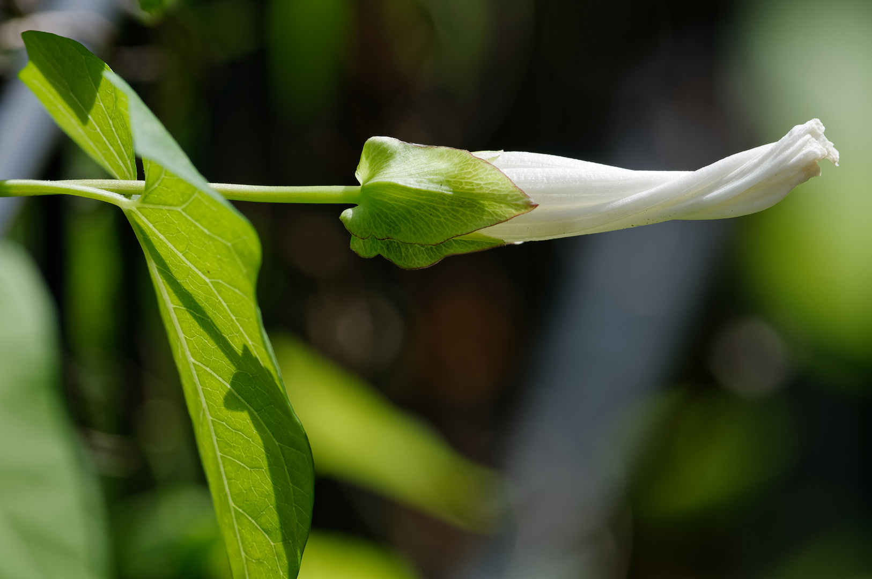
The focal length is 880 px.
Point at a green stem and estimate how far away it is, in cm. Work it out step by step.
Location: (244, 192)
Edges: (48, 182), (359, 197)
Size in pixels = sqrt((359 - 48)**2 + (197 - 182)**2) = 311 px
True size ~ 3.4 cm
Distance from the camera = focal length * true size / size in pixels = 880 * 3.4 / 311 = 9.6 cm
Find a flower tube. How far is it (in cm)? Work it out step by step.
Location: (655, 192)
Edges: (480, 231), (838, 163)
Size in pixels = sqrt((838 - 480)**2 + (231 - 163)**2) = 364 px
True size ~ 4.5 cm
Distance from the camera = focal length * true size / size in pixels = 880 * 4.5 / 364 = 10.9 cm
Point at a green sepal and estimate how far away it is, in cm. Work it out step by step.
Location: (429, 193)
Edges: (361, 191), (536, 205)
Size in pixels = sqrt((536 - 361)**2 + (205 - 191)**2) = 176 px
True size ~ 2.1 cm
Distance from the camera = focal length * true size / size in pixels = 880 * 2.1 / 176 = 10.5 cm
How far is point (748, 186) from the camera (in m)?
0.109
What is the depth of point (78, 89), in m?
0.102
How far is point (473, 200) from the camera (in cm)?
10.4
